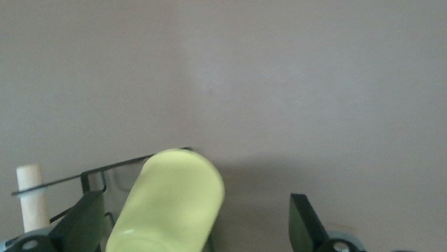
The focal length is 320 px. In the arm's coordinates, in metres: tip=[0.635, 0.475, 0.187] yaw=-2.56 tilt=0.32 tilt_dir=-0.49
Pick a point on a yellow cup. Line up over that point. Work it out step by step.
Yellow cup: pixel (168, 218)
Going straight down, the gripper lands at: (213, 187)
Offset right in the image ≈ -0.019 m
Offset up in the image ≈ -0.011 m
Image right, in the arm's axes = (cos(yaw), sin(yaw)) = (cos(-2.56), sin(-2.56)) = (-0.836, -0.549)
Image up, in the arm's axes = (-sin(yaw), cos(yaw)) = (0.549, -0.836)
Move = offset right × image right + offset up × image up = -0.019 × (-0.836, -0.549) + (-0.011) × (0.549, -0.836) = (0.010, 0.020) m
New position = tip + move = (0.635, 0.475) + (0.010, 0.020) = (0.645, 0.495) m
Length of the move = √(0.010² + 0.020²) = 0.022 m
Lined up before moving (within 0.02 m)? 0.022 ≥ 0.02, so no
